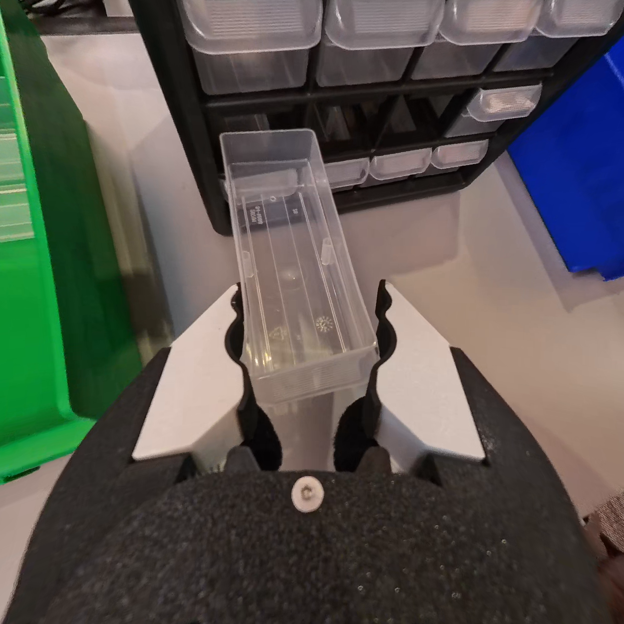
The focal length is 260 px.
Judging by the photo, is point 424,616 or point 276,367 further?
point 276,367

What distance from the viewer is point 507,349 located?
25.2 cm

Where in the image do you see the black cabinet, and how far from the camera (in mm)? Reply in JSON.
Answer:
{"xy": [189, 111], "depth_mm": 122}

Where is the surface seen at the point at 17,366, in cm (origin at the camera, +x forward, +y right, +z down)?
(18.5, -20.8, 3.8)

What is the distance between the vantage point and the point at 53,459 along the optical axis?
0.455ft

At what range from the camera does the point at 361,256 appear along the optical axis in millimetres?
253

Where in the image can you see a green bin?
(37, 270)

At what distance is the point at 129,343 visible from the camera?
18.7 centimetres

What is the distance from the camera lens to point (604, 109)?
0.742 feet

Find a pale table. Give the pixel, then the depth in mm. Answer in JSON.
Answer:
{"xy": [473, 256], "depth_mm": 273}

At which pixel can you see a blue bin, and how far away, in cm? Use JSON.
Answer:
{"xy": [574, 189], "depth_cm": 26.2}

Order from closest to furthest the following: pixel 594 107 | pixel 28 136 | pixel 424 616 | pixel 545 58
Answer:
pixel 424 616, pixel 28 136, pixel 545 58, pixel 594 107

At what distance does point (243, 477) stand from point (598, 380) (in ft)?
1.192

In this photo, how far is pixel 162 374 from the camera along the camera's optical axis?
0.080 meters

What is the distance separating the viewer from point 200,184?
0.167 meters

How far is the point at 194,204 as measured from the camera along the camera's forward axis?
0.238m

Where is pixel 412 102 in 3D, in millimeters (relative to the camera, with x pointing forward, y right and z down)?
(214, 82, -171)

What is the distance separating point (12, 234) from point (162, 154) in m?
0.134

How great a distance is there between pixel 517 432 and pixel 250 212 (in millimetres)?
160

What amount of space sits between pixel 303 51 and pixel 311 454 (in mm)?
247

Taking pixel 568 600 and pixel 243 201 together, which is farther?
pixel 243 201

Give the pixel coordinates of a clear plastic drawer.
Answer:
[290, 256]
